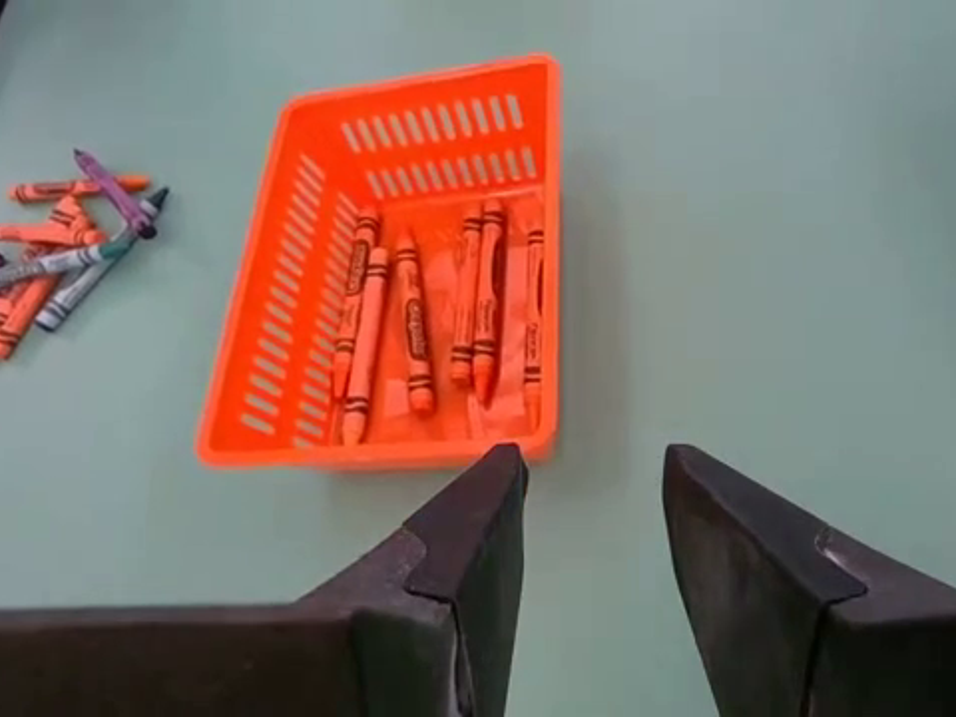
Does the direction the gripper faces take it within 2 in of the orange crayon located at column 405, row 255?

No.

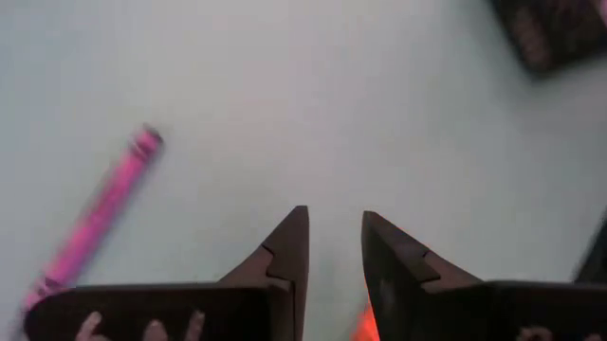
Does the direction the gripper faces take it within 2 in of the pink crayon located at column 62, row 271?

No.

